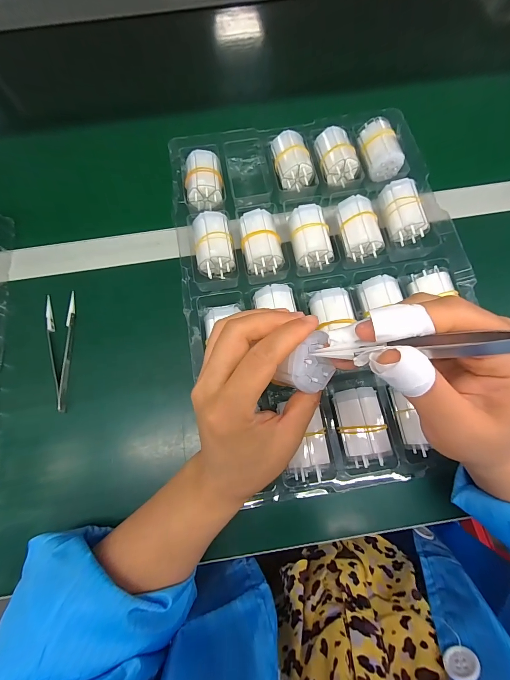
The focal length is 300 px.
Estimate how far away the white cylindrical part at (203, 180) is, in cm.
35.2
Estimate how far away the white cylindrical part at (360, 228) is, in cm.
32.6
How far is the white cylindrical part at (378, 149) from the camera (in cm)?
36.0
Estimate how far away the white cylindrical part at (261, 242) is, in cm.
32.4
